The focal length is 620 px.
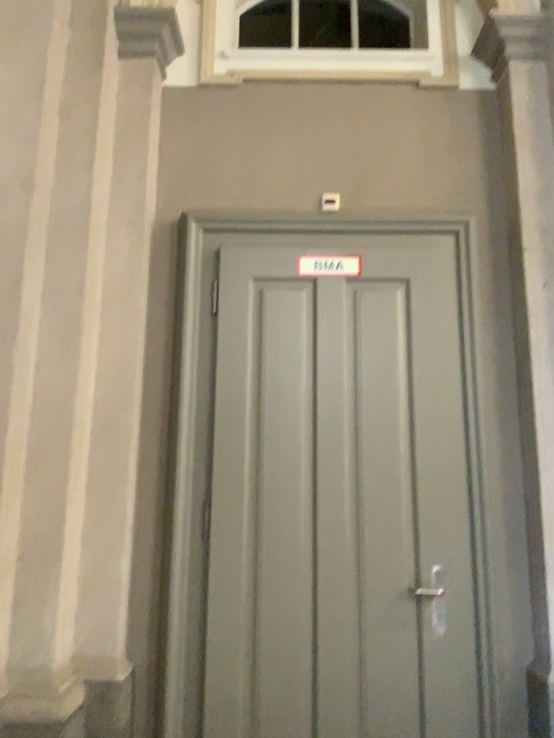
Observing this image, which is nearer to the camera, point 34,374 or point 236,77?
point 34,374

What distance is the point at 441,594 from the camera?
8.49 ft

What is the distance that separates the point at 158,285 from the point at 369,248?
101 centimetres

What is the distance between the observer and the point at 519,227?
9.43ft

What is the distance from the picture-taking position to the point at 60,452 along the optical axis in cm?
247

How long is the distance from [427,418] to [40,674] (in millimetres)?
1841

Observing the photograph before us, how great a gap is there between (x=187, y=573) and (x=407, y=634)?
0.94 m

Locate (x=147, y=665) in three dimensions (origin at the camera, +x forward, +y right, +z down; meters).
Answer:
(2.58, -0.55, 1.25)

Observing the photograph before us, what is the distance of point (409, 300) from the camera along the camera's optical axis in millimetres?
2859

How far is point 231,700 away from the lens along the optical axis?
97.4 inches

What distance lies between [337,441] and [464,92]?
6.40 ft

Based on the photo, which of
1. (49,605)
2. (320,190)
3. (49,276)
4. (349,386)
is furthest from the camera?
(320,190)

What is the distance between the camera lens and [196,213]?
3014mm

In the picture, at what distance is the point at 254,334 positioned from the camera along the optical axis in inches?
110

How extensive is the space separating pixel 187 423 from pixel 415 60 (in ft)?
7.21

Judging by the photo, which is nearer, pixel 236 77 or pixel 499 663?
pixel 499 663

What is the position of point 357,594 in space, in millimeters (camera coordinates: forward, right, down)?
(2572, 331, 944)

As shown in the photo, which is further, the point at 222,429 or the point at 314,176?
the point at 314,176

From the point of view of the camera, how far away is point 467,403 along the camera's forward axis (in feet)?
9.20

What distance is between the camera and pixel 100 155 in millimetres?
2781

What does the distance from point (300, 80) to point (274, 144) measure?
1.27ft

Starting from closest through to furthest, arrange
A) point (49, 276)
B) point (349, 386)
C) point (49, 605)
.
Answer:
point (49, 605), point (49, 276), point (349, 386)

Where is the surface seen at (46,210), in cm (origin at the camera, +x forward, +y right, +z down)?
(260, -97, -66)
